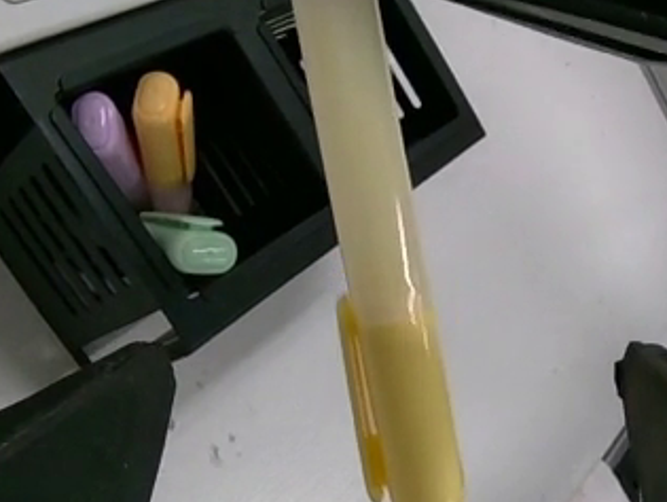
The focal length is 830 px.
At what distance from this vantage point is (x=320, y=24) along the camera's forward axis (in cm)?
14.3

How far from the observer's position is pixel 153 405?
0.14m

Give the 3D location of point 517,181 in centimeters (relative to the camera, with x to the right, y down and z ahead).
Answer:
(13.6, -5.1, 60.0)

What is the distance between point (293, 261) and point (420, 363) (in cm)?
16.0

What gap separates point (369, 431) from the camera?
15.5cm

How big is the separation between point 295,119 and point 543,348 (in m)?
0.32

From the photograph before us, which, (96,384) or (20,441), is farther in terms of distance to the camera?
(96,384)

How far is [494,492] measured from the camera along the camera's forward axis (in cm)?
50.9

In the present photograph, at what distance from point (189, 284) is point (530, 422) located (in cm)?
33.4

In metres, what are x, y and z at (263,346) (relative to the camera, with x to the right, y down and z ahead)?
(-0.036, 0.050, 0.439)

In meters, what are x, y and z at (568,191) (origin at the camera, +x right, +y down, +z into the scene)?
(0.185, -0.047, 0.636)

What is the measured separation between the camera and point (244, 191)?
1.176 ft

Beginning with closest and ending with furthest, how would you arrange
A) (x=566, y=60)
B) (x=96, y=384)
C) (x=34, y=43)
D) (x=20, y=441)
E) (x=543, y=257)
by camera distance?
1. (x=20, y=441)
2. (x=96, y=384)
3. (x=34, y=43)
4. (x=543, y=257)
5. (x=566, y=60)

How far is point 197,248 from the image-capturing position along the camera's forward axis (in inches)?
10.91

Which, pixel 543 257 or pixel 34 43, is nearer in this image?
pixel 34 43

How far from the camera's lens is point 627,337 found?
0.63 meters

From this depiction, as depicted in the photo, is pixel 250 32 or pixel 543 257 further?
pixel 543 257

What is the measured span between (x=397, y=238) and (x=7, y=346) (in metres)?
0.27

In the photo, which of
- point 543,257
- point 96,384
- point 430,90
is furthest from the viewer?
point 543,257

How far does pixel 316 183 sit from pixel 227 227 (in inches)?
2.32

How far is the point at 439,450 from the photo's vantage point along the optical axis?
0.492ft

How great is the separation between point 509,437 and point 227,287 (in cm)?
30.6

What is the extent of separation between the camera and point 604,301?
626mm
